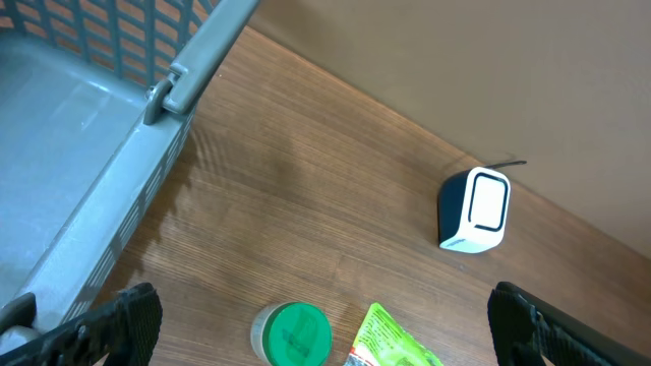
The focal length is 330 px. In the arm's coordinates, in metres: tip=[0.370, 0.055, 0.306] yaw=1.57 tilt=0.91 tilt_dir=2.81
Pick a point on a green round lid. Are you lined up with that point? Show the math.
Green round lid: at (297, 334)
Spot straight below the gripper: (213, 311)
Error right in the image ≈ 0.074 m
Error up in the image ≈ -0.021 m
Image right, in the arm's axes = (cos(yaw), sin(yaw)) = (cos(1.57), sin(1.57)) = (0.001, 1.000)
Image up, in the arm's axes = (-sin(yaw), cos(yaw)) = (-1.000, 0.001)
Move = error right · image right + error up · image up = 0.074 · (0.001, 1.000) + (-0.021) · (-1.000, 0.001) = (0.021, 0.074) m
Target = tip + move = (0.370, 0.055) + (0.021, 0.074) = (0.391, 0.129) m
Length of the move = √(0.021² + 0.074²) = 0.077 m
Lined up (within 0.02 m)? 0.077 ≥ 0.02, so no
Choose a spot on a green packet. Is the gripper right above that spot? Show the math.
Green packet: at (385, 346)
Spot straight below the gripper: (213, 311)
Error right in the image ≈ 0.210 m
Error up in the image ≈ -0.038 m
Image right, in the arm's axes = (cos(yaw), sin(yaw)) = (cos(1.57), sin(1.57)) = (0.001, 1.000)
Image up, in the arm's axes = (-sin(yaw), cos(yaw)) = (-1.000, 0.001)
Move = error right · image right + error up · image up = 0.210 · (0.001, 1.000) + (-0.038) · (-1.000, 0.001) = (0.038, 0.210) m
Target = tip + move = (0.370, 0.055) + (0.038, 0.210) = (0.408, 0.265) m
Length of the move = √(0.038² + 0.210²) = 0.213 m
Lined up (within 0.02 m)? 0.213 ≥ 0.02, so no
